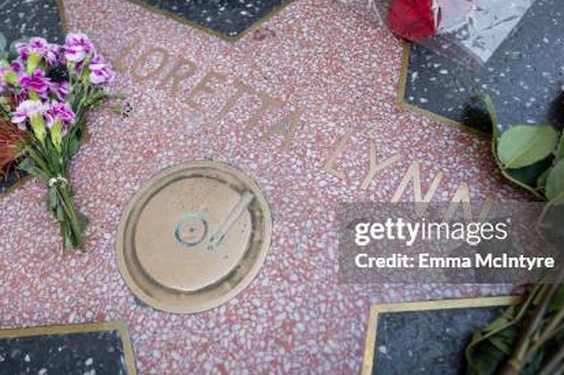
Looking at the picture, what's the actual width of the brass circular emblem at (193, 236) in inches? Tell me briefly.
Answer: About 5.7 inches across.
Can you tell how far the brass circular emblem at (193, 236) is from the camera in inches? Tell me briefly.
Answer: The brass circular emblem at (193, 236) sits about 24.4 inches away.
Distance between the small bouquet of flowers at (32, 115) and the brass circular emblem at (193, 236) please
In inches, please. Tell me briefly.
Answer: The distance is about 7.3 inches.
